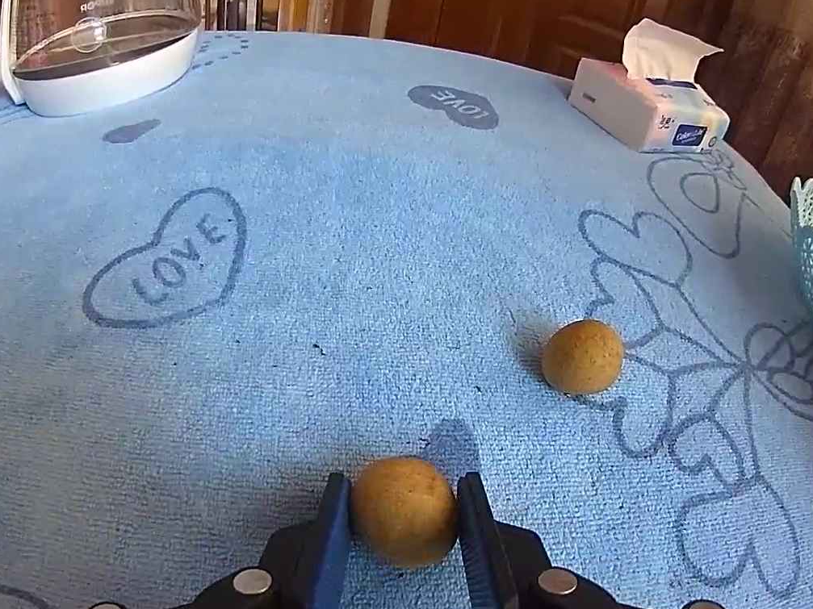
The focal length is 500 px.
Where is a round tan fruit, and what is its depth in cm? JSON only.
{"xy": [402, 515], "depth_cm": 10.5}
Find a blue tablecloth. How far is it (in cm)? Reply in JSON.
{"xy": [329, 329], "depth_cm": 16.4}
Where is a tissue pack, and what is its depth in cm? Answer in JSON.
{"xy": [652, 111], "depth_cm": 30.4}
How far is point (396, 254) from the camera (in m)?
0.19
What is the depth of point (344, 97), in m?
0.29
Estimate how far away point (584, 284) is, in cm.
20.3
